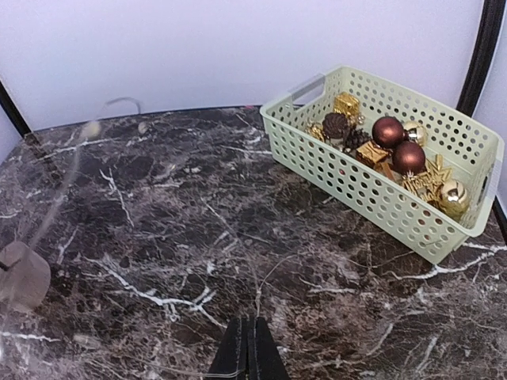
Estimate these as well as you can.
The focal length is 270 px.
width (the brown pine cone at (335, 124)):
3.9 cm
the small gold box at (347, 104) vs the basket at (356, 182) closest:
the basket
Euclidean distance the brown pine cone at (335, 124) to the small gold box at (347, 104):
6.7 cm
